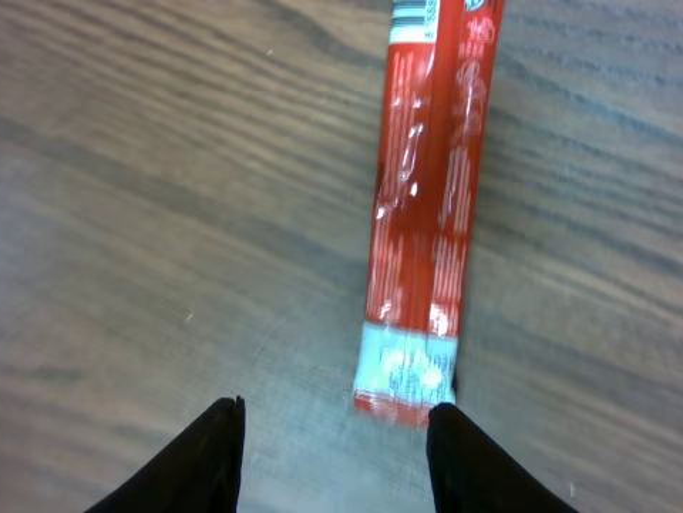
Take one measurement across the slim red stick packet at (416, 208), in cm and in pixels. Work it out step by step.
Physical span ≈ 2.9 cm
Edges: (374, 204), (473, 214)
Span in the image = √((473 − 374)² + (214 − 204)²) = 100 px
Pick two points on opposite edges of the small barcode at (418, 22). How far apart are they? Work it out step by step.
Physical span ≈ 1.3 cm
Edges: (392, 22), (437, 22)
Span in the image = 437 − 392 = 45 px
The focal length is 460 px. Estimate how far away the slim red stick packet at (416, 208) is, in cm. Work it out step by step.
Depth = focal length × physical span ÷ span in the image = 460 × 2.9 ÷ 100 = 13.3 cm
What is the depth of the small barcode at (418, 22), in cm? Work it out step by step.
Depth = focal length × physical span ÷ span in the image = 460 × 1.3 ÷ 45 = 13.3 cm
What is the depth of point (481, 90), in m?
0.126
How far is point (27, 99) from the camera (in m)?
0.175
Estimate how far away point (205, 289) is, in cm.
16.9
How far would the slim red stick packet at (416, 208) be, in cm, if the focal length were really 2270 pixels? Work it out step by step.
Depth = focal length × physical span ÷ span in the image = 2270 × 2.9 ÷ 100 = 65.8 cm
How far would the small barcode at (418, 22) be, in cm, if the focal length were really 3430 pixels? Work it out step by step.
Depth = focal length × physical span ÷ span in the image = 3430 × 1.3 ÷ 45 = 99.1 cm
